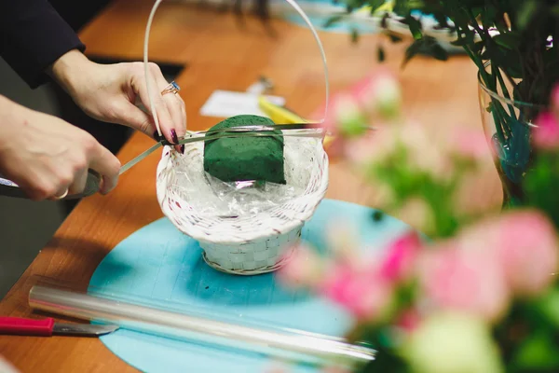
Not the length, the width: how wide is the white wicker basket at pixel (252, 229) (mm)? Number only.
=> 194
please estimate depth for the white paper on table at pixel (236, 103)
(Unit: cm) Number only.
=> 152.9
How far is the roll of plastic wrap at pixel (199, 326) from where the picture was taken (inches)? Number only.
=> 40.9
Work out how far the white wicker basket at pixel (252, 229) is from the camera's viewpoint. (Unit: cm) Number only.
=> 106.6
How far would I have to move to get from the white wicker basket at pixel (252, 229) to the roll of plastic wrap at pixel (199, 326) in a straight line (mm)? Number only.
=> 132
